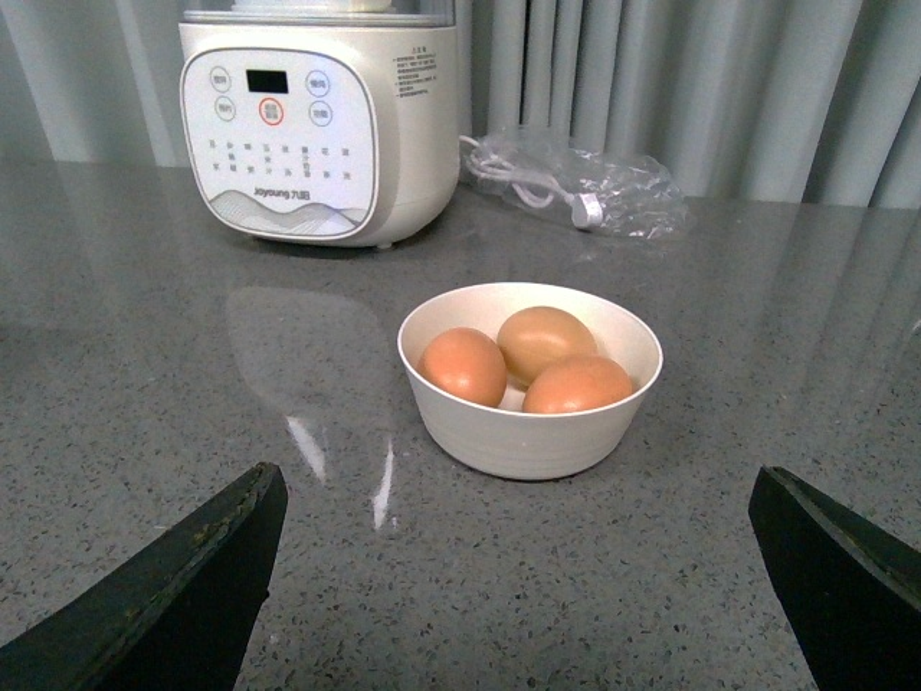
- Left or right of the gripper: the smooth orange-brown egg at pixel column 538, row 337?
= right
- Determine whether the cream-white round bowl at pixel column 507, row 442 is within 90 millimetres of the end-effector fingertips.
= No.
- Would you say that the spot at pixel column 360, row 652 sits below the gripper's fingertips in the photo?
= Yes.
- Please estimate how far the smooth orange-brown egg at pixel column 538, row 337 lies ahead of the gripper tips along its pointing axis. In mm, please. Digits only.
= 171
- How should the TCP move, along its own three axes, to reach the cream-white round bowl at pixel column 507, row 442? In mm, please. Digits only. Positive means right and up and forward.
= [10, -77, 105]
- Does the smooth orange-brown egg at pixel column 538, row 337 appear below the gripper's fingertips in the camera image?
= No.
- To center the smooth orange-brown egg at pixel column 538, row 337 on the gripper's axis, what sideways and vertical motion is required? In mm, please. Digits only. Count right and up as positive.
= [29, -64]
